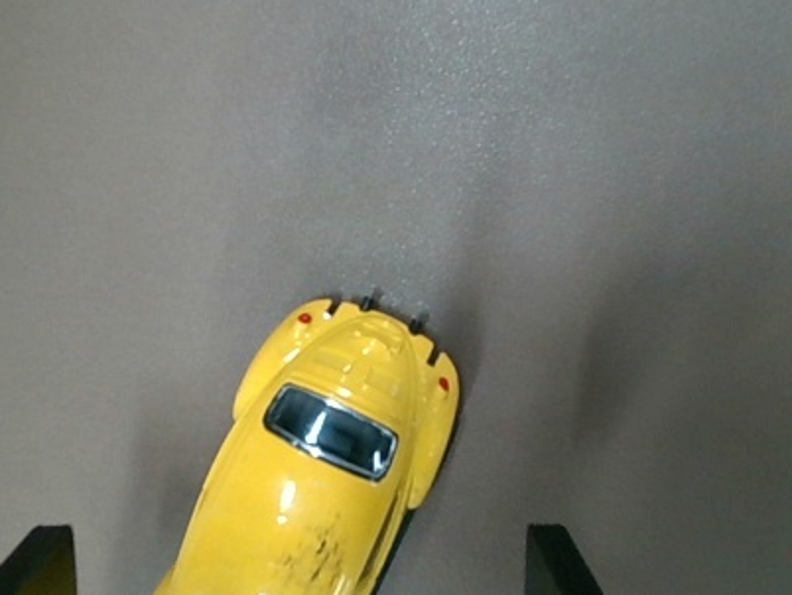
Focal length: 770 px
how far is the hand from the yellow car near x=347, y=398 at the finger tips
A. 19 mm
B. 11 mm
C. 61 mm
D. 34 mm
D
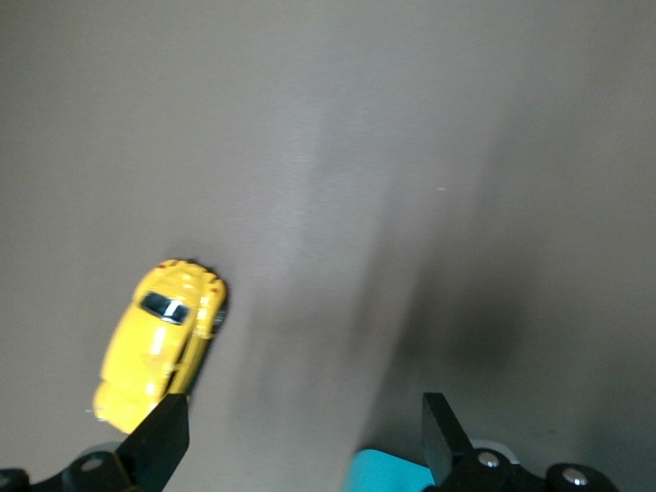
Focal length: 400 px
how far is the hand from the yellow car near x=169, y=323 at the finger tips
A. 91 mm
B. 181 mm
A
